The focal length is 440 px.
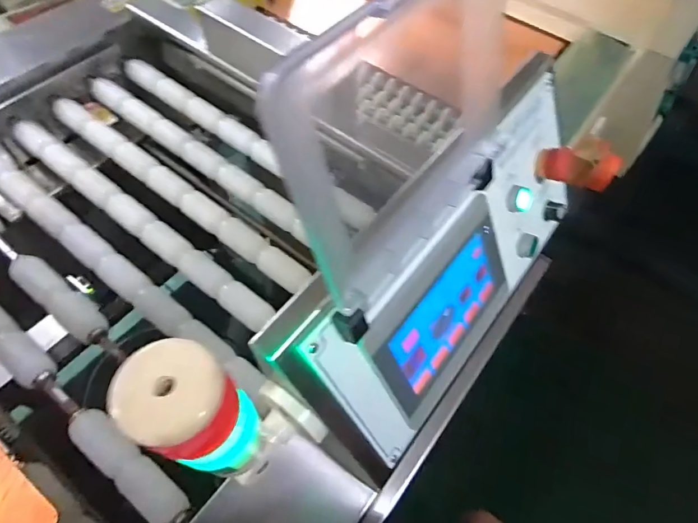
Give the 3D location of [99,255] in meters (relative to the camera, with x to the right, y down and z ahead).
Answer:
(-0.388, -0.009, 0.707)

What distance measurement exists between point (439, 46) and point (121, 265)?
923 millimetres

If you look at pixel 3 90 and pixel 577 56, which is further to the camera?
pixel 577 56

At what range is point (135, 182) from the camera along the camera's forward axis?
2.541 ft

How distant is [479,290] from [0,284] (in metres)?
0.692

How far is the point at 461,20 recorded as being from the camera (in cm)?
107.8

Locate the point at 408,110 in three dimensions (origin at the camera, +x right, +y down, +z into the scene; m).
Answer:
(0.126, -0.316, 0.907)

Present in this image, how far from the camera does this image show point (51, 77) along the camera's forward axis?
0.874 metres

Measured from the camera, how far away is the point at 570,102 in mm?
1043

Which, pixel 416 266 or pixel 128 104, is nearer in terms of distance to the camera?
pixel 416 266

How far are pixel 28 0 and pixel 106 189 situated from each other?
170.9cm

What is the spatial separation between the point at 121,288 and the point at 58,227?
6.67 inches

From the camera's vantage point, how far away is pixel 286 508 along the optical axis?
47.5 cm

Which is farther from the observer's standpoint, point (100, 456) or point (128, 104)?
point (128, 104)

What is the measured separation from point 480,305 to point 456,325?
0.146ft

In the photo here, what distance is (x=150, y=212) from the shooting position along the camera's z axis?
2.442 ft

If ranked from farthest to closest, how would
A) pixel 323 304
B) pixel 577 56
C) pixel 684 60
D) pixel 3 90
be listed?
pixel 684 60, pixel 577 56, pixel 3 90, pixel 323 304

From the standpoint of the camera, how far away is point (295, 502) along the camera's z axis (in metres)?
0.477

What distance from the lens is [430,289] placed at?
0.400 m

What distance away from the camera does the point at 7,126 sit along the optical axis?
33.57 inches

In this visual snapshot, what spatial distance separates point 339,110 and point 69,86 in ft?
1.913

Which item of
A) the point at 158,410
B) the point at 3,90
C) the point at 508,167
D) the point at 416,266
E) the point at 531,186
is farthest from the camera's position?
the point at 3,90

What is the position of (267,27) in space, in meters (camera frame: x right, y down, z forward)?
(-0.183, -0.536, 1.015)
